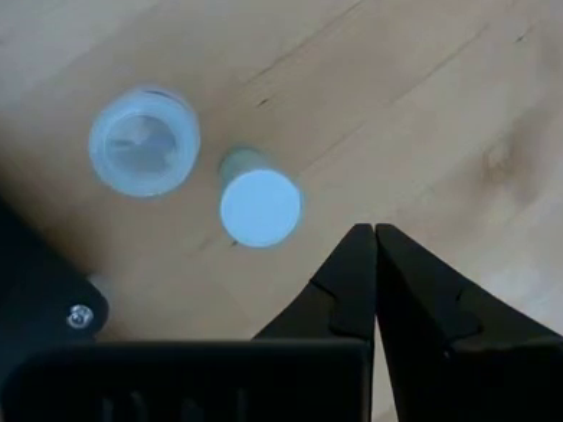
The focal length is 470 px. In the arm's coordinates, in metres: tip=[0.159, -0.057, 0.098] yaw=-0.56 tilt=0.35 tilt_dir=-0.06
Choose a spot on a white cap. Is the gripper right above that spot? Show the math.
White cap: at (259, 199)
Where the gripper would land: (308, 197)
Gap right in the picture ≈ -0.017 m
Gap up in the picture ≈ 0.000 m
Picture right, in the arm's axes = (cos(yaw), sin(yaw)) = (cos(-0.56), sin(-0.56)) = (0.847, -0.531)
Picture up, in the arm's axes = (-sin(yaw), cos(yaw)) = (0.531, 0.847)
Move = gap right * picture right + gap up * picture up = -0.017 * (0.847, -0.531) + 0.000 * (0.531, 0.847) = (-0.014, 0.009) m
New position = tip + move = (0.159, -0.057) + (-0.014, 0.009) = (0.145, -0.048) m
Length of the move = sqrt((-0.014)^2 + 0.009^2) = 0.017 m
Lined up (within 0.02 m)? 0.017 < 0.02, so yes
